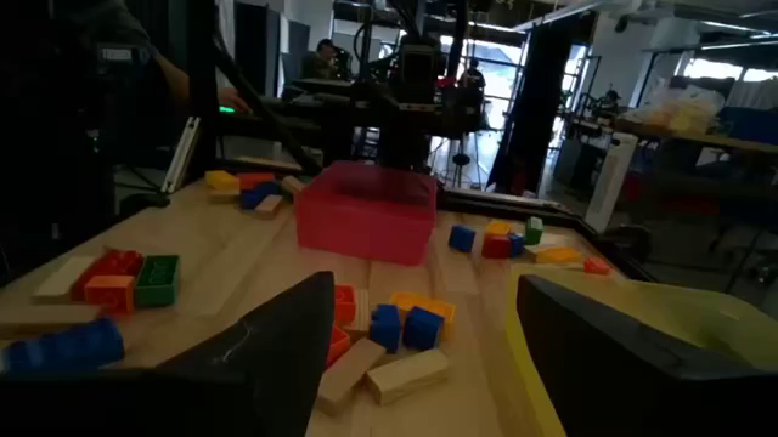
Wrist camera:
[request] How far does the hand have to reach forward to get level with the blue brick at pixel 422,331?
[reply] 19.9 cm
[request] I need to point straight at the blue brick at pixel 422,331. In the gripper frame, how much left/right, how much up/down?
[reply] right: 1.4 cm; down: 16.0 cm
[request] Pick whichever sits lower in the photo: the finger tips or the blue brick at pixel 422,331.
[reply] the blue brick at pixel 422,331
